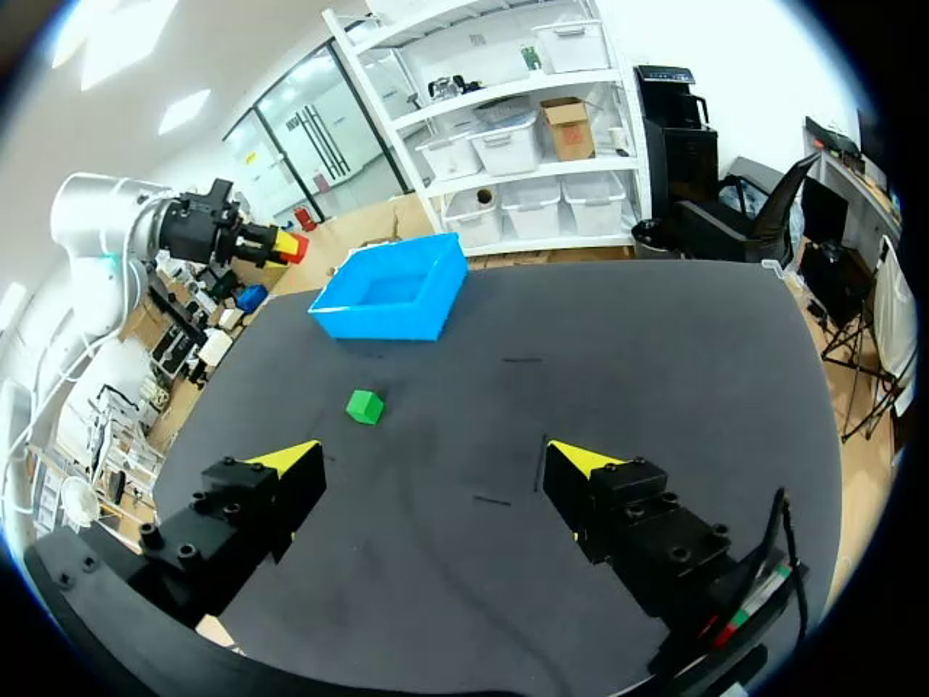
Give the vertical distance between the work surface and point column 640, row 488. 18.9 cm.
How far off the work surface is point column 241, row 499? 22.8 cm.
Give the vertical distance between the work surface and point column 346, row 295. 3.0 cm.
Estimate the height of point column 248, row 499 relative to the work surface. 22.6 cm.
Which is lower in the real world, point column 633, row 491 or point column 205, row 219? Point column 633, row 491.
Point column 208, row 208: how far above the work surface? 30.4 cm.
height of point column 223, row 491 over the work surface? 23.1 cm.
